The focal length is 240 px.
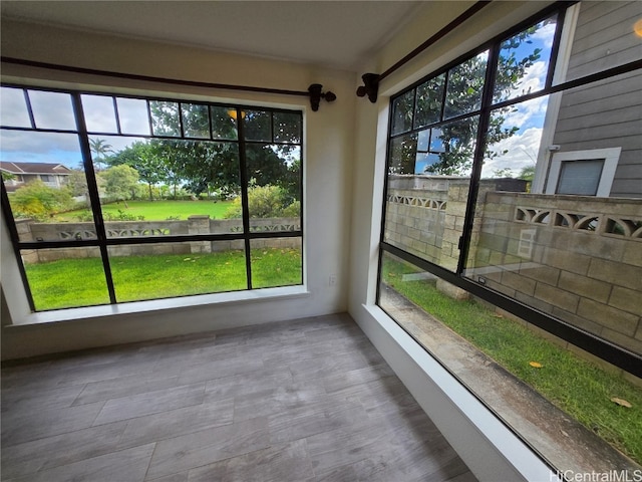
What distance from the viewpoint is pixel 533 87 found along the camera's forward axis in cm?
114

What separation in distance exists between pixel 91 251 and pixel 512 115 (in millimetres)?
3271

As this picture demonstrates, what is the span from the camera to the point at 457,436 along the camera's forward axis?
1.36m

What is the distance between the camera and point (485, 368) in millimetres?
1515

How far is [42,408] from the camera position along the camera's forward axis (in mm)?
1615

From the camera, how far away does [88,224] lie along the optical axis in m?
2.13

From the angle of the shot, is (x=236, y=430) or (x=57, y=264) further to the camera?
(x=57, y=264)

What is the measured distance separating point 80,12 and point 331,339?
3.02 meters

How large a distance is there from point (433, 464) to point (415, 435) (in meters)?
0.16

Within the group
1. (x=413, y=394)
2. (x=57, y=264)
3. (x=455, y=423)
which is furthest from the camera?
(x=57, y=264)

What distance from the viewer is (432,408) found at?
1540 mm

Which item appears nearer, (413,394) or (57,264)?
(413,394)

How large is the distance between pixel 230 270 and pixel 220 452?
5.16 ft

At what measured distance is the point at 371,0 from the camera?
140 cm

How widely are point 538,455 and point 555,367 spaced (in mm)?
414

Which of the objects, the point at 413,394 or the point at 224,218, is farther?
the point at 224,218

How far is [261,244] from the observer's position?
2580 millimetres

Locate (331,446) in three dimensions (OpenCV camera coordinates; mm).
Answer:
(61, 1184, 1392)

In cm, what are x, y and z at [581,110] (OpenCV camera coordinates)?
(110, -55, 102)

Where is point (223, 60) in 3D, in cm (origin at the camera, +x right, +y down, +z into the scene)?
(-81, -149, 199)

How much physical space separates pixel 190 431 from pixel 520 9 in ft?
9.05

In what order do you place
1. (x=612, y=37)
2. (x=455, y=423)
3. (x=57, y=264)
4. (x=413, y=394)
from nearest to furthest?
(x=612, y=37)
(x=455, y=423)
(x=413, y=394)
(x=57, y=264)

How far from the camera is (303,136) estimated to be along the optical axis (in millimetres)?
2408
